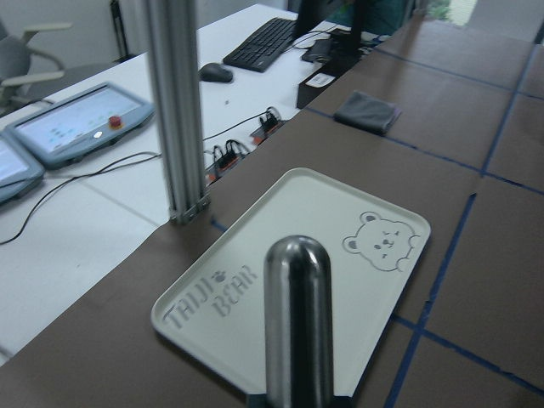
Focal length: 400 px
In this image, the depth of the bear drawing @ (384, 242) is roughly 61.8 cm.
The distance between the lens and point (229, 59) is 128.9 cm.
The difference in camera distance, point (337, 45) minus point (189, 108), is 83.9 cm.
